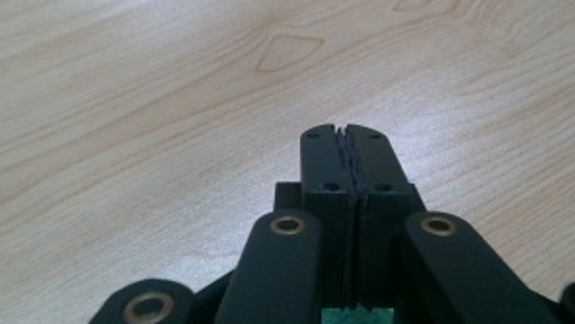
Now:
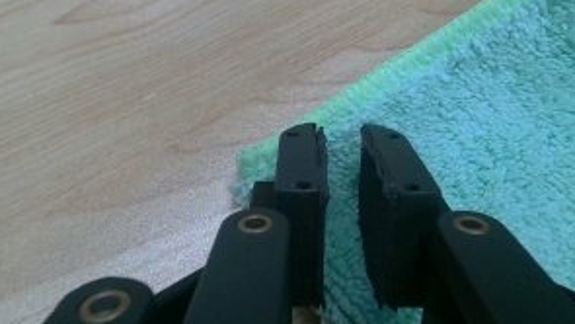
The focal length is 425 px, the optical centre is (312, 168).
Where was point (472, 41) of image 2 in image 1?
hidden
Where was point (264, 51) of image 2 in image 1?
[101, 261]
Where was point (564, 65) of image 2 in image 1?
hidden
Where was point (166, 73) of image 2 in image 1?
out of view
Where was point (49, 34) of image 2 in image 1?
out of view
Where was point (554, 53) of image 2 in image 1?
hidden
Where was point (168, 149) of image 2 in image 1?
out of view
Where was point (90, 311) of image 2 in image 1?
on the gripper
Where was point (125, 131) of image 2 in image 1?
out of view
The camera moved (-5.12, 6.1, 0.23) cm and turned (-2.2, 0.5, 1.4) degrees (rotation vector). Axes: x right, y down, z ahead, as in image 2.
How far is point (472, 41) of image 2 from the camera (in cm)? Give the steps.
Match in image 1: hidden, so can't triangulate
Estimated depth: about 11.0 cm
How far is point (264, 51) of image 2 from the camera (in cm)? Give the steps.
Match in image 1: (101, 261)
Lens distortion: small
With the camera's turn undone = (101, 261) rotated by (2.2, -0.5, -1.4) degrees = (100, 250)
Disparity in y = 250 - 51 = 199 px
Pixels from centre = 250 - 168 = 82 px
Depth = (focal length * move down - pixels from centre * move ahead) / disparity = (425 * 6.1 - 82 * 0.23) / 199 = (2592.5 - 18.86) / 199 = 2573.64 / 199 = 12.9 cm
